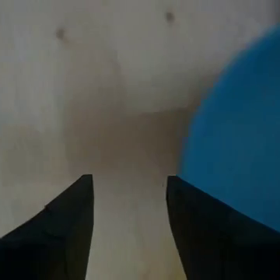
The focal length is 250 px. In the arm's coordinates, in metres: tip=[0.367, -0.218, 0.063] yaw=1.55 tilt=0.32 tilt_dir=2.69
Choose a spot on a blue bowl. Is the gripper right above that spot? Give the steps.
Blue bowl: at (271, 123)
Where the gripper would land: (107, 163)
Offset right in the picture: about 0.096 m
Offset up in the picture: about 0.026 m
Picture right, in the arm's axes = (cos(yaw), sin(yaw)) = (cos(1.55), sin(1.55)) = (0.021, 1.000)
Picture up, in the arm's axes = (-sin(yaw), cos(yaw)) = (-1.000, 0.021)
Move = offset right * picture right + offset up * picture up = 0.096 * (0.021, 1.000) + 0.026 * (-1.000, 0.021) = (-0.024, 0.097) m
Target = tip + move = (0.367, -0.218) + (-0.024, 0.097) = (0.343, -0.121) m
Distance to move = sqrt((-0.024)^2 + 0.097^2) = 0.100 m
Lined up (within 0.02 m)? 0.100 >= 0.02, so no
